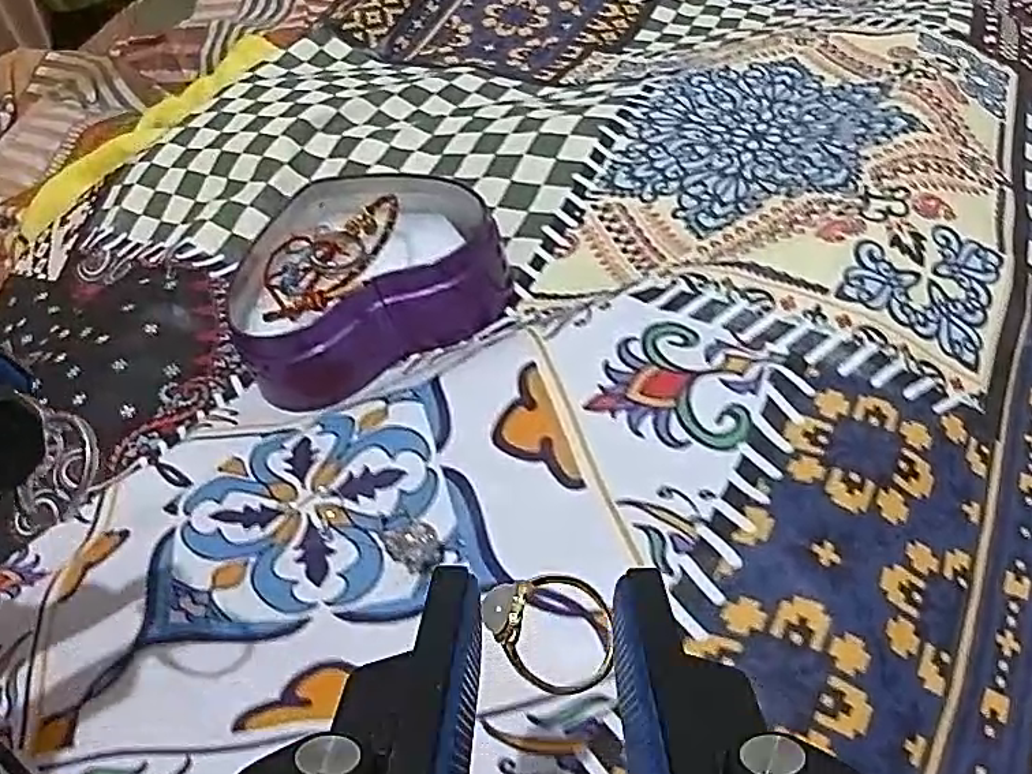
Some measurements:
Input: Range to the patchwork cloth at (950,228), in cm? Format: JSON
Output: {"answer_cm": 25.8}
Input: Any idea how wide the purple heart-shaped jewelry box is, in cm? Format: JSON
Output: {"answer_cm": 9.8}
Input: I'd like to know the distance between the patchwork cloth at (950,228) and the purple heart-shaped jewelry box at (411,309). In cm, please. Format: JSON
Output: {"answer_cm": 18.7}
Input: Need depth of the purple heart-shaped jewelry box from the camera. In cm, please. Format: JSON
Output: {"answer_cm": 28.6}
